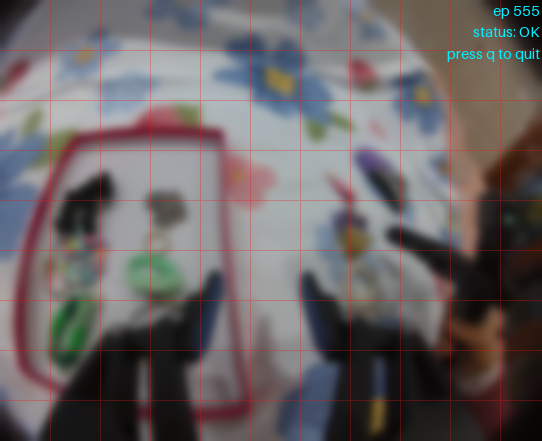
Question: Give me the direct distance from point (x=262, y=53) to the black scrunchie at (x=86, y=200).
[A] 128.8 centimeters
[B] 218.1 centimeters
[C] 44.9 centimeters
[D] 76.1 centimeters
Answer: [C]

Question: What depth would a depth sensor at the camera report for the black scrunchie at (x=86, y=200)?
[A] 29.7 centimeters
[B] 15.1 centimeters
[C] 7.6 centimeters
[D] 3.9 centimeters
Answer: [B]

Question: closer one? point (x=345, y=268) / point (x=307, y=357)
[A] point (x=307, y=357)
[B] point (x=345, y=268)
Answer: [A]

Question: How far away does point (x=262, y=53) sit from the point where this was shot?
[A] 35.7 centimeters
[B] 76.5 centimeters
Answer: [A]

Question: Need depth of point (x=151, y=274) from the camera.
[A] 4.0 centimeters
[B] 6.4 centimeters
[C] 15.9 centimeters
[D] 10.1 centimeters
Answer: [C]

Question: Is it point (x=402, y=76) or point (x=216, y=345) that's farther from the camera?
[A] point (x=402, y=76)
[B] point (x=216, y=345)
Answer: [A]

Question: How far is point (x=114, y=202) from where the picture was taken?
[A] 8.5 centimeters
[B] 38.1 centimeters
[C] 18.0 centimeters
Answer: [C]

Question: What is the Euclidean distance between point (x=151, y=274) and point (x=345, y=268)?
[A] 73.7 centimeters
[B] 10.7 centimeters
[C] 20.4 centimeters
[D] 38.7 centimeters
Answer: [C]

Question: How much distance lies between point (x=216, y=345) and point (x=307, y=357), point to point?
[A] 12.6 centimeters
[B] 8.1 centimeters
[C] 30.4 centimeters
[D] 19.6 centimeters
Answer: [B]

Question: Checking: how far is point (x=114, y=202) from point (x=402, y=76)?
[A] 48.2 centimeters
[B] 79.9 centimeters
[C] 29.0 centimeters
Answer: [B]

